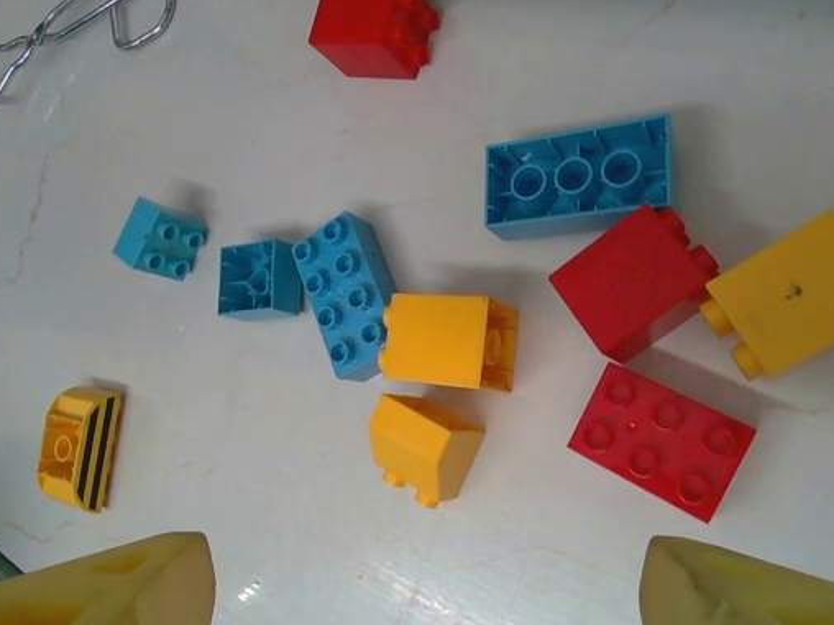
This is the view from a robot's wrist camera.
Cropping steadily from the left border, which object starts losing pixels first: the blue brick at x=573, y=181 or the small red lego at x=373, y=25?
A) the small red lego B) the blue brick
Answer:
A
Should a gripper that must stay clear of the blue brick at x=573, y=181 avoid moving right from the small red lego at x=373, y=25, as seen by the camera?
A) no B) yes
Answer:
B
